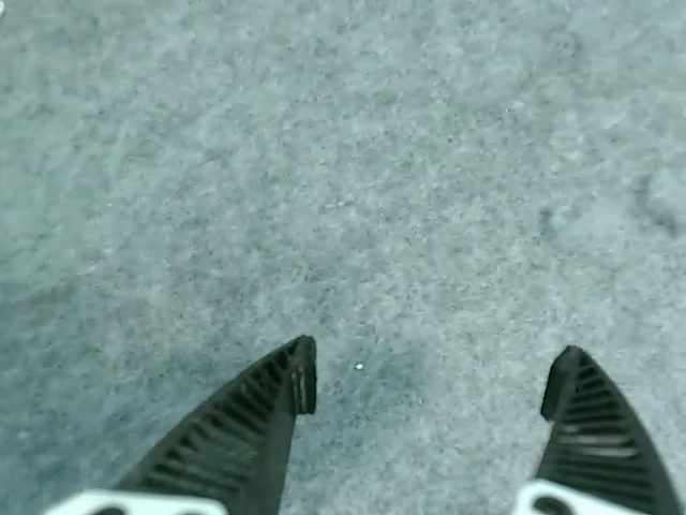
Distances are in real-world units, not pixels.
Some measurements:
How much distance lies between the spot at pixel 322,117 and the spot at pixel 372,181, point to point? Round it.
3 cm

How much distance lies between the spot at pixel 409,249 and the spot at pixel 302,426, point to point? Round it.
7 cm

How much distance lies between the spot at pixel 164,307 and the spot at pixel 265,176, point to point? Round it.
6 cm

